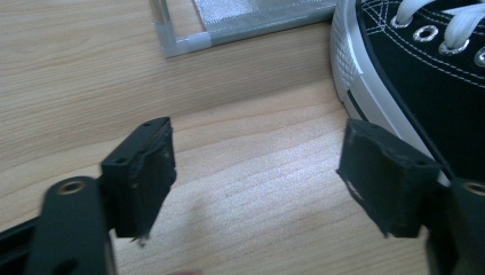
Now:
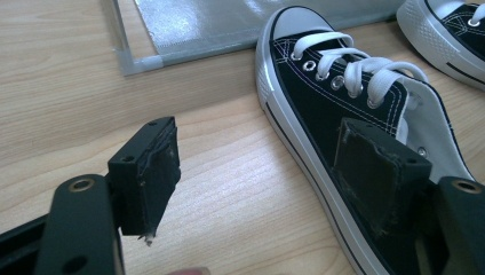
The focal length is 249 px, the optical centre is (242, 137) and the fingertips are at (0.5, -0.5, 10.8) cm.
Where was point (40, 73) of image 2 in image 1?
[78, 56]
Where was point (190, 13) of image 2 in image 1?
out of view
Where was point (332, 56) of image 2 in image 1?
[473, 15]
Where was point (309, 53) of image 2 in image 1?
[424, 15]
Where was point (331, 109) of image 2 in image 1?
[470, 95]
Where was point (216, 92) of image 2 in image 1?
[277, 77]
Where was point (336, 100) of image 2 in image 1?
[481, 81]
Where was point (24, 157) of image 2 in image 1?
[49, 152]
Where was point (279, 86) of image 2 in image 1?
[372, 66]
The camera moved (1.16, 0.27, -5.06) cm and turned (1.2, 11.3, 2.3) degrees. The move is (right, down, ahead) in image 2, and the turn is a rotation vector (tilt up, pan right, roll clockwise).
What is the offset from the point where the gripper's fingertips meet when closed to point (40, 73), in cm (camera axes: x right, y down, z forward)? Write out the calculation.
Match in image 1: (78, 56)
Lens distortion: small
Without the rotation = (78, 56) rotated by (-1.2, -11.3, -2.3) degrees = (-6, 57)
Shift in x = -6 - 40 = -46 px
Pixels from centre = -6 - 242 = -248 px
Depth = (focal length × move right - pixels from centre × move ahead) / shift = (249 × 1.16 - (-248) × (-5.06)) / (-46) = (288.84 - 1254.88) / (-46) = -966.04 / (-46) = 21.0 cm
Right of the camera ≈ -17.3 cm
Down from the camera ≈ -5.4 cm
Offset = (right, down, depth) - fingertips = (-17.3, -5.4, 21.0) - (0.5, -0.5, 10.8) = (-17.8, -4.9, 10.2) cm
Is that point where the fingertips would close? no
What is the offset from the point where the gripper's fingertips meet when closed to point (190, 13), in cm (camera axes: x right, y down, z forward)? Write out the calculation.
Match in image 1: out of view, so can't triangulate
Estimated depth ≈ 27.1 cm
Right of the camera = (x - centre x) × depth / focal length = (190 - 242) × 27.1 / 249 = -5.7 cm
Down from the camera = (y - centre y) × depth / focal length = (13 - 137) × 27.1 / 249 = -13.5 cm
Offset = (right, down, depth) - fingertips = (-5.7, -13.5, 27.1) - (0.5, -0.5, 10.8) = (-6.2, -13.0, 16.3) cm
Is that point where the fingertips would close? no
